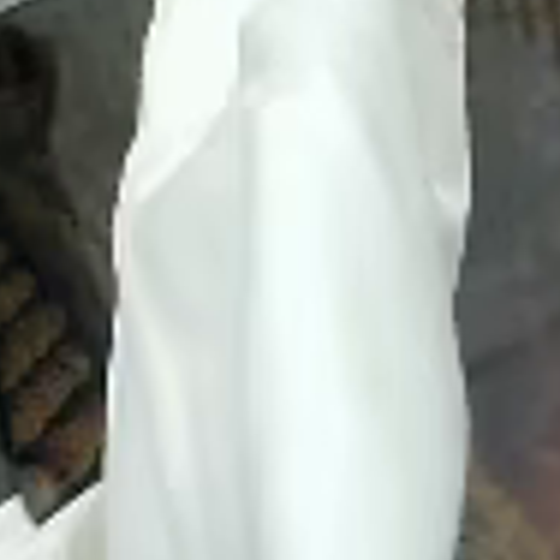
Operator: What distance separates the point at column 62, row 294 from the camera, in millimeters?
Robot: 777 millimeters
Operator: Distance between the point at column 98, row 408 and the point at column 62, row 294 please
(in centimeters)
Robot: 11.5 centimeters
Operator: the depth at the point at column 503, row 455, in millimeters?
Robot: 567 millimeters
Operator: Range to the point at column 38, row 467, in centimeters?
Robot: 66.0 centimeters
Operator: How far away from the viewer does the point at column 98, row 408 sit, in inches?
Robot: 26.8 inches
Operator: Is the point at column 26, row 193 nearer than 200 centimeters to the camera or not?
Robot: yes
